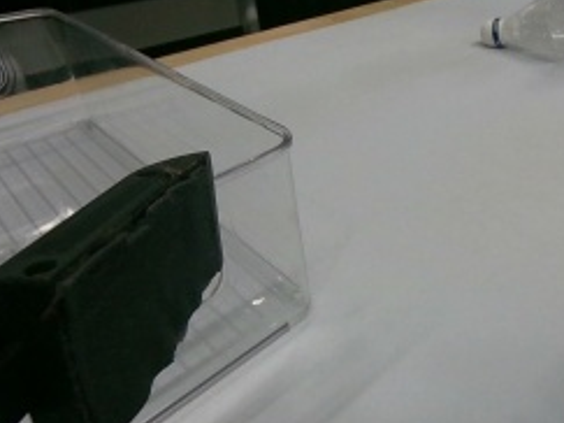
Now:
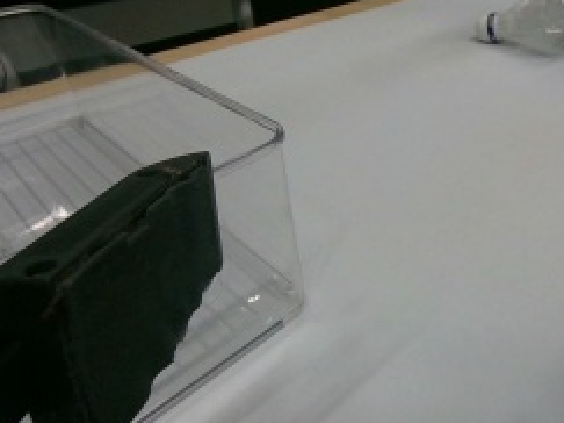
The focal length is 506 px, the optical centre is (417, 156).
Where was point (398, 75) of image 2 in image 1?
[403, 79]
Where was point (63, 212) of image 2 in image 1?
[70, 213]
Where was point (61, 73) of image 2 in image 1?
[70, 76]
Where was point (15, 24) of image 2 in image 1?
[25, 28]
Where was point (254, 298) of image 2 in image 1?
[258, 301]
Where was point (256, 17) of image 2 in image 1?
[261, 21]
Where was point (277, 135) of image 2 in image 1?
[285, 140]
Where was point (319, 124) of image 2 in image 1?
[324, 128]
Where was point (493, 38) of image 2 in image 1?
[497, 43]
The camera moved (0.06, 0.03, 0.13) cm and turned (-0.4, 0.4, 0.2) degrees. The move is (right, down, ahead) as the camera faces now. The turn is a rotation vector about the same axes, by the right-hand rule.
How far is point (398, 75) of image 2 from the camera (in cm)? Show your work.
Match in image 1: (403, 79)
Lens distortion: small
Without the rotation = (403, 79) rotated by (0.4, -0.4, -0.2) degrees = (399, 75)
Disparity in x = 399 − 398 = 1 px, too small to triangulate
Depth ≈ 41.2 cm
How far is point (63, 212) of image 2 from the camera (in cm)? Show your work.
Match in image 1: (70, 213)
Lens distortion: small
Without the rotation = (70, 213) rotated by (0.4, -0.4, -0.2) degrees = (65, 211)
Disparity in x = 65 − 63 = 2 px, too small to triangulate
Depth ≈ 25.4 cm
